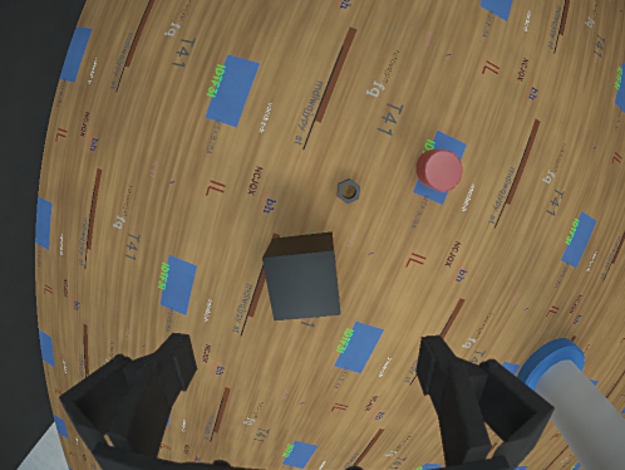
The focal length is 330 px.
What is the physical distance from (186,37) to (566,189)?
0.35 metres

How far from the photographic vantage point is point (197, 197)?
10.09 inches

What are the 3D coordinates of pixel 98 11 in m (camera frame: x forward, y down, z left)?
(0.213, -0.201, 0.196)

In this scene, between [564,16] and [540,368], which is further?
[540,368]

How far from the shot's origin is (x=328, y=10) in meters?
0.21

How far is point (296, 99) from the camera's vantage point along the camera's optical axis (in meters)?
0.23

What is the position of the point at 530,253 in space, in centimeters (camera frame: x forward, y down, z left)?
(25.9, 1.7, -19.7)

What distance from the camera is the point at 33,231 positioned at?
49.0 cm

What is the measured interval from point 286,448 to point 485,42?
0.45 meters

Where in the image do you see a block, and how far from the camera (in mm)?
(301,277), 220 mm

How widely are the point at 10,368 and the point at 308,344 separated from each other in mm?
685

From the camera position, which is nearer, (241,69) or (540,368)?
(241,69)

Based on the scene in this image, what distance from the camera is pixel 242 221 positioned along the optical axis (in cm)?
26.0

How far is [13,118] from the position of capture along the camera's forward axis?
35.3cm

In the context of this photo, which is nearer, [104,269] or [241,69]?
[241,69]

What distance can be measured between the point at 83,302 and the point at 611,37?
0.61m

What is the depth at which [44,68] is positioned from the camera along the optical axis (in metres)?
0.38

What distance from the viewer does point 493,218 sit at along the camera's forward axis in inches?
9.92

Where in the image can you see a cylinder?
(439, 170)

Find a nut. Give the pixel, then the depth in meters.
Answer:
(348, 199), 0.244 meters
